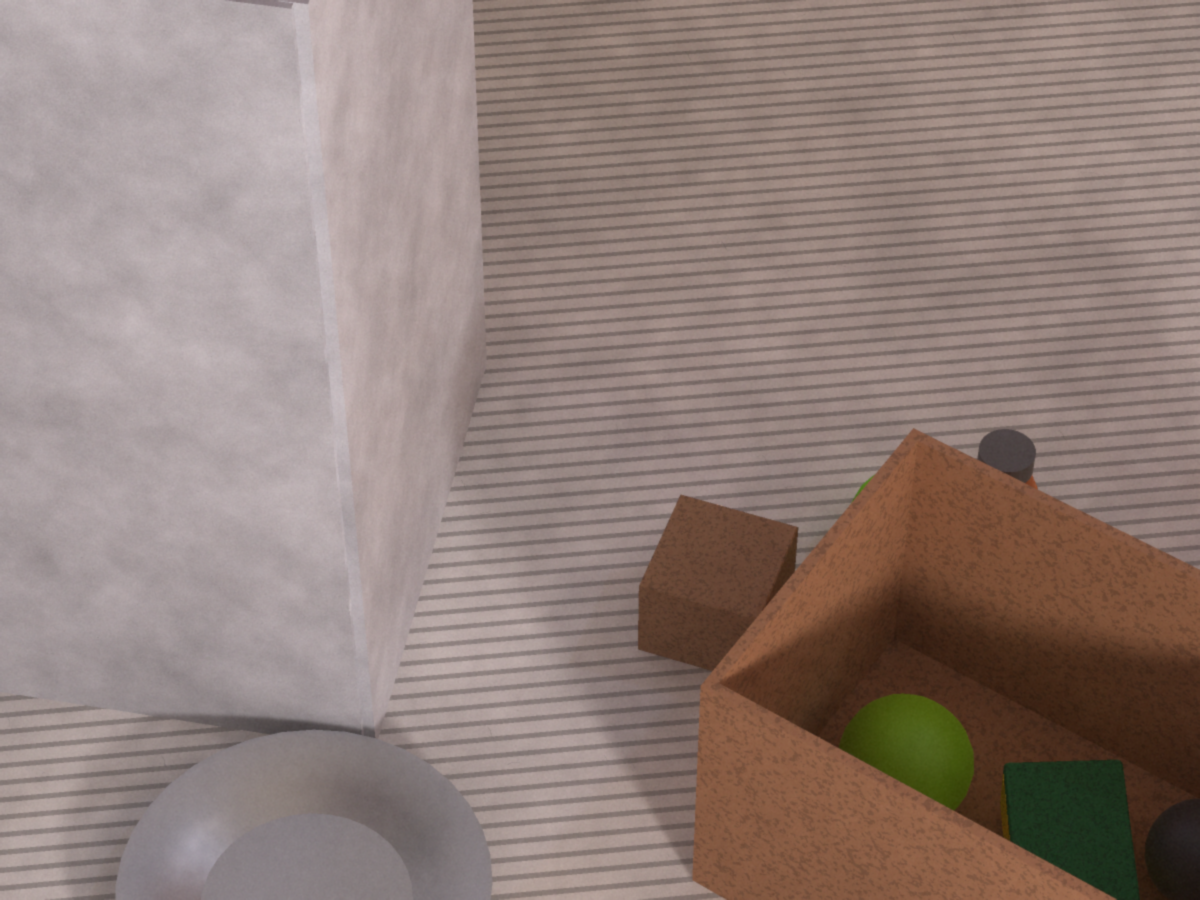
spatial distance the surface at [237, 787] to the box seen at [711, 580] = 0.9 ft
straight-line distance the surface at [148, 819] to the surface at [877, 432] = 1.6 ft
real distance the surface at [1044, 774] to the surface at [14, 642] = 1.8 ft
